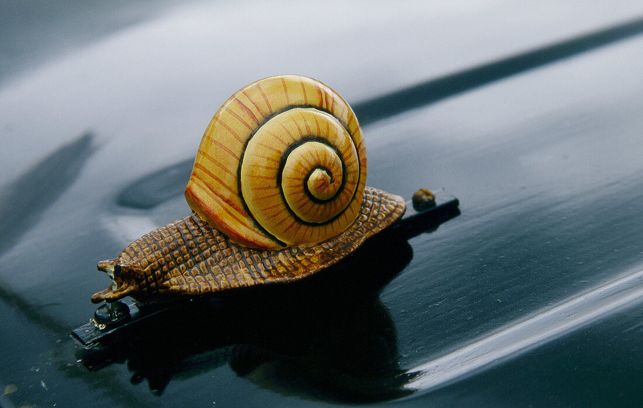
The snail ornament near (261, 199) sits 239 millimetres from the camera.
